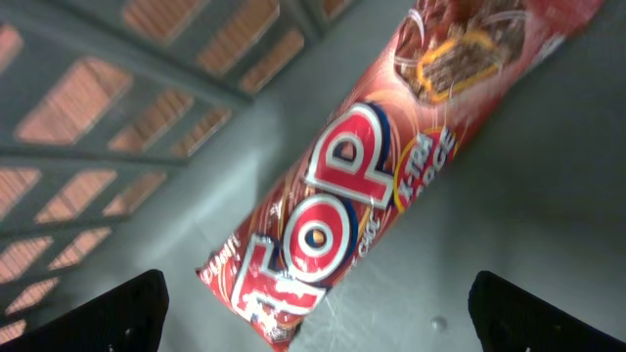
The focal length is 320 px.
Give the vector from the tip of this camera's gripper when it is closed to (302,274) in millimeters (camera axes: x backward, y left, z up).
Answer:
(-21, 4, -2)

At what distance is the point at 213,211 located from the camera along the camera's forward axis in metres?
0.144

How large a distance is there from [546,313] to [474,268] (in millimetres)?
58

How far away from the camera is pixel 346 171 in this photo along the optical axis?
11.2cm

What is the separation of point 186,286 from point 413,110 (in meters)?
0.128

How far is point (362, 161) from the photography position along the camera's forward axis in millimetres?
111

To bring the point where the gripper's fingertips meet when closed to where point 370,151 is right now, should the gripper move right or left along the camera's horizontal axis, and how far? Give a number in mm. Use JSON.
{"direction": "right", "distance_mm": 20}

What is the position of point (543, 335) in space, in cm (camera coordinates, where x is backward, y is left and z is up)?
(-6.6, -4.8, -3.4)

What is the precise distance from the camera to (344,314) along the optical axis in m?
0.135

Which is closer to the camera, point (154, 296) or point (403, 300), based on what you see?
point (154, 296)

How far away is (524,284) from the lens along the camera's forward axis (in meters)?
0.121

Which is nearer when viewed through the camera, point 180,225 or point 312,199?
point 312,199

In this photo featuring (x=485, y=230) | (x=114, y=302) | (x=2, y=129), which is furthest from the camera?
(x=485, y=230)

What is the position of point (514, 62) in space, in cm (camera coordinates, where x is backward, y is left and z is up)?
(-10.7, -6.8, 3.9)

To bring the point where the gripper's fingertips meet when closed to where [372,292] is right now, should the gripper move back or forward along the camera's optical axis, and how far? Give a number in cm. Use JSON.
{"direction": "forward", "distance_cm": 3.7}

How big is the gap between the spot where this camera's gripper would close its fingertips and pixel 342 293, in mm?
45

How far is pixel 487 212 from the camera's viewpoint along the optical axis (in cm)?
12.2

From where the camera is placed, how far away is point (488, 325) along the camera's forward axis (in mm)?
86

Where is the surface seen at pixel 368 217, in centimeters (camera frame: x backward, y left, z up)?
(-11.4, -1.9, -1.5)

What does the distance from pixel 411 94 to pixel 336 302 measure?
0.090 metres

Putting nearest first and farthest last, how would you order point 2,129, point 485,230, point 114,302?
point 114,302 → point 2,129 → point 485,230

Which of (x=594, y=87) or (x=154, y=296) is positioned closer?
(x=154, y=296)

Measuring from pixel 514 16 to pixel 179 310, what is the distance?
0.600 ft

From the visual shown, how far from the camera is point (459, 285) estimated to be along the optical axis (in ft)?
0.413

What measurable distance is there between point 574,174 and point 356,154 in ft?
0.267

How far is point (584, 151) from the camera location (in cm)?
11.4
